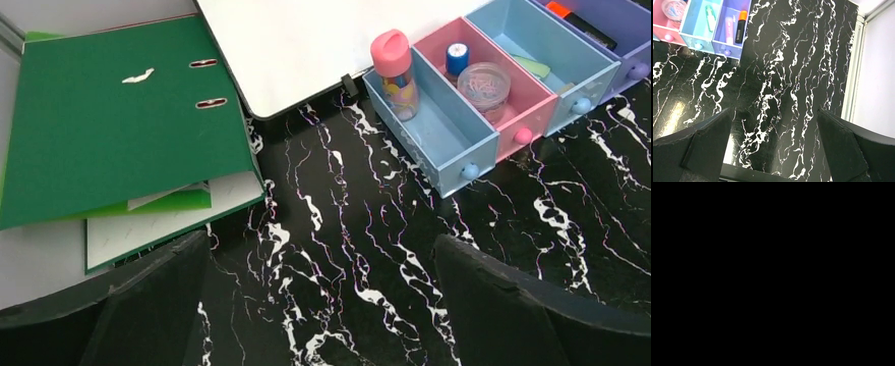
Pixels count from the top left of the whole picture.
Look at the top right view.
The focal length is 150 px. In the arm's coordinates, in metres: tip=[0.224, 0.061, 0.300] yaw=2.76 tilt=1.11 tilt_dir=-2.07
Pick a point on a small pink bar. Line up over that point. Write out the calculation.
Small pink bar: pixel (729, 27)
Spot straight below the gripper: (752, 121)
Offset right in the picture: about -0.077 m
Offset up in the picture: about 0.275 m
Picture right, in the arm's axes = (cos(yaw), sin(yaw)) = (cos(2.76), sin(2.76)) = (-0.928, 0.372)
Picture up, in the arm's axes = (-sin(yaw), cos(yaw)) = (-0.372, -0.928)
Move = offset right * picture right + offset up * picture up = -0.077 * (-0.928, 0.372) + 0.275 * (-0.372, -0.928) = (-0.031, -0.284) m
Goal = tip + move = (0.224, 0.061) + (-0.031, -0.284) = (0.193, -0.223) m
Distance to move = sqrt((-0.031)^2 + (-0.284)^2) = 0.286 m
Lined up to begin with (within 0.02 m)? 0.286 >= 0.02, so no
